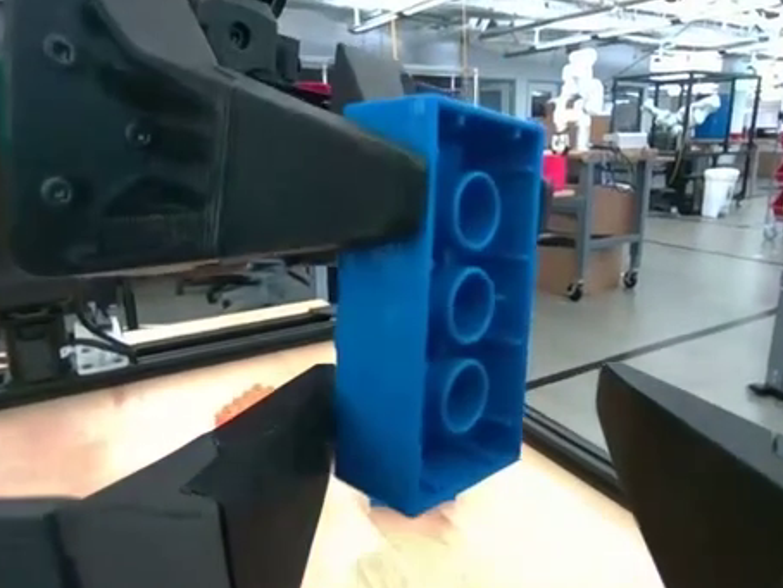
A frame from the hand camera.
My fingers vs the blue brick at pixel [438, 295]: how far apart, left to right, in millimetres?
left: 7 millimeters
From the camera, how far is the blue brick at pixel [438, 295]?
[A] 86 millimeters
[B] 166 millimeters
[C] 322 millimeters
A
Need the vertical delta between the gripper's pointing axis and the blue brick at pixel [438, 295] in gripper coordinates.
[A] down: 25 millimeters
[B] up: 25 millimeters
B
